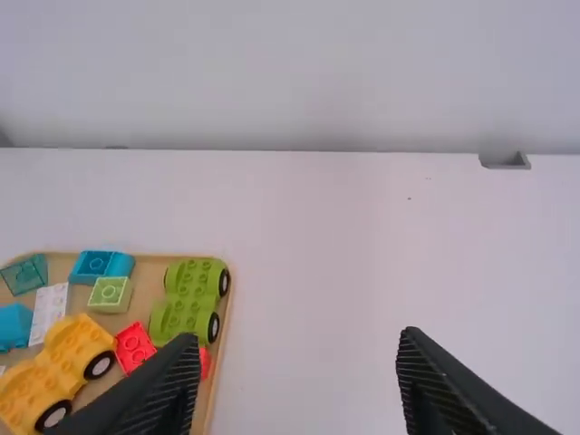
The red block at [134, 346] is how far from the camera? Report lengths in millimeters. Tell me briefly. Depth: 327 mm.
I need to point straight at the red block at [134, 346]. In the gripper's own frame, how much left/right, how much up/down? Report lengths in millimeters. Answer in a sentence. Go 152 mm to the left and 176 mm down.
